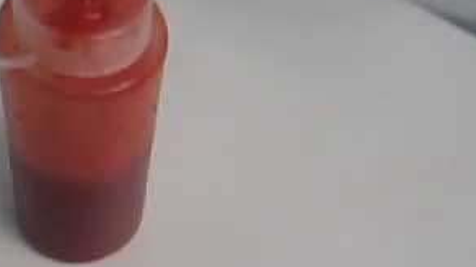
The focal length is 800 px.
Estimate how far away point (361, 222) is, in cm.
46.8
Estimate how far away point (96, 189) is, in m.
0.37
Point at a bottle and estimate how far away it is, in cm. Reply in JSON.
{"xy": [79, 30], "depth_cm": 29.3}
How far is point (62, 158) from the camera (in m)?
0.34
